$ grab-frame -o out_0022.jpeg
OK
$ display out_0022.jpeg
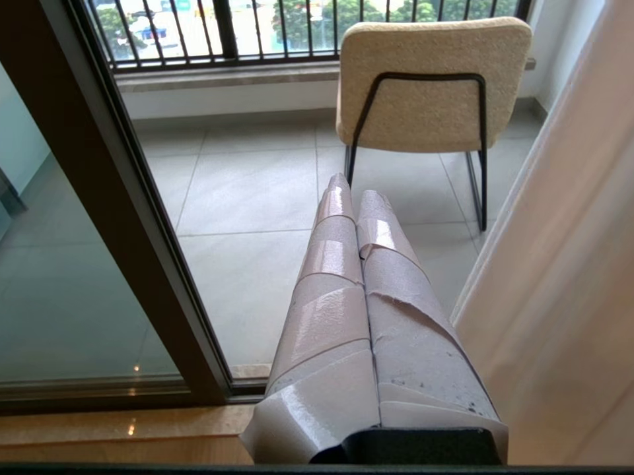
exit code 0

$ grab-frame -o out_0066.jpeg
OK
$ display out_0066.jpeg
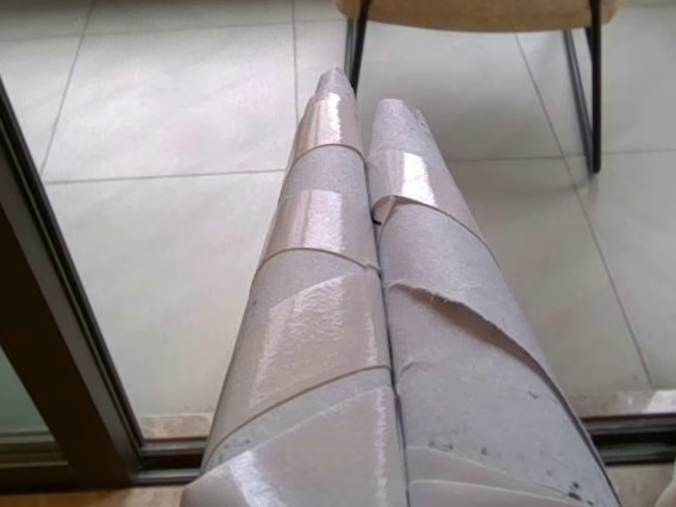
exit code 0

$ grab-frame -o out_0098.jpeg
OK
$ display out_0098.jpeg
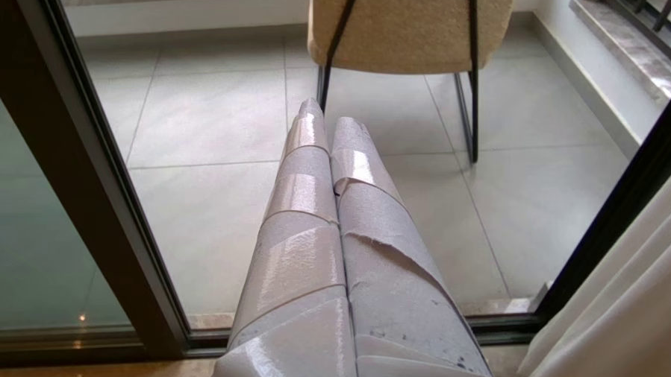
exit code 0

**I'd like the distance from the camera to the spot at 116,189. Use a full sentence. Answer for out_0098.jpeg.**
The estimated depth of the spot at 116,189 from the camera is 2.6 feet.

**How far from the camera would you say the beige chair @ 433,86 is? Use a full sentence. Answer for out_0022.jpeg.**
From the lens, the beige chair @ 433,86 is about 4.2 feet away.

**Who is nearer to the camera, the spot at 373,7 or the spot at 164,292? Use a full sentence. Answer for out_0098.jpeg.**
Between the spot at 373,7 and the spot at 164,292, the lens is nearest to the spot at 164,292.

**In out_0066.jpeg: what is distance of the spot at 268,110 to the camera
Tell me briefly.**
The scene depth at the spot at 268,110 is 6.1 feet.

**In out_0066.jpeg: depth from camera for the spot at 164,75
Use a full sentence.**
The range from the camera to the spot at 164,75 is 6.4 feet.

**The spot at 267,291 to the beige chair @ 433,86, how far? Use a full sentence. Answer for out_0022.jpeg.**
The vector from the spot at 267,291 to the beige chair @ 433,86 has a length of 2.8 feet.

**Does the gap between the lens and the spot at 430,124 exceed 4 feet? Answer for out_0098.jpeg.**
Yes.

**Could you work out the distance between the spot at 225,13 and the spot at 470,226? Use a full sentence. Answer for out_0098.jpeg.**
From the spot at 225,13 to the spot at 470,226 it is 4.7 feet.

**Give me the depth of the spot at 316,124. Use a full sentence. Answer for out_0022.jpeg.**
Looking through the camera, the spot at 316,124 is about 7.5 feet away.

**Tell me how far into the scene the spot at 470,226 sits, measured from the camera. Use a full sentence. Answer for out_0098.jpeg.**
The camera sees the spot at 470,226 at a depth of 5.1 feet.

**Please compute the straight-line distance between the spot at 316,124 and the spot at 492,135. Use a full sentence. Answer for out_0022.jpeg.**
The Euclidean distance from the spot at 316,124 to the spot at 492,135 measures 3.5 feet.

